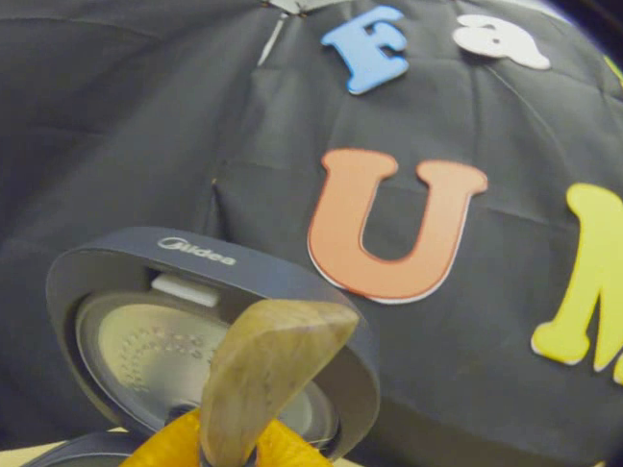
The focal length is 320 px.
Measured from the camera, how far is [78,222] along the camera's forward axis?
67.3 cm

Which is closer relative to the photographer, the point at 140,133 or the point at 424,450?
the point at 424,450

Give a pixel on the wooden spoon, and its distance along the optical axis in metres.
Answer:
[264,370], 0.078 metres

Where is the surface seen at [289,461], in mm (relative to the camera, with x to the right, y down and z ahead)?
(-1, 85, 80)

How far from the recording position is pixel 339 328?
0.278 ft

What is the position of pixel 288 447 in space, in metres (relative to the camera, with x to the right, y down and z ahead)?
(-0.002, 0.085, 0.089)

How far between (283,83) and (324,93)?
166mm

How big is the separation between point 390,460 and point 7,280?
1.123 m

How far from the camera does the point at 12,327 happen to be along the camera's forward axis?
0.582 metres

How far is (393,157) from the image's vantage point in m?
0.617

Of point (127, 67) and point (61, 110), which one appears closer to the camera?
point (61, 110)

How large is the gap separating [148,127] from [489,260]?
32.89 inches

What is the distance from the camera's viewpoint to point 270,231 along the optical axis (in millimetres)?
728

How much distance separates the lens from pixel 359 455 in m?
0.478

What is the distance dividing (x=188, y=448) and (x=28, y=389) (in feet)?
3.392

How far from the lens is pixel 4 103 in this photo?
48.6 cm

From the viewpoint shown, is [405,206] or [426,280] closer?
[426,280]

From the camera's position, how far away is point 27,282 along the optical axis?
0.609 metres
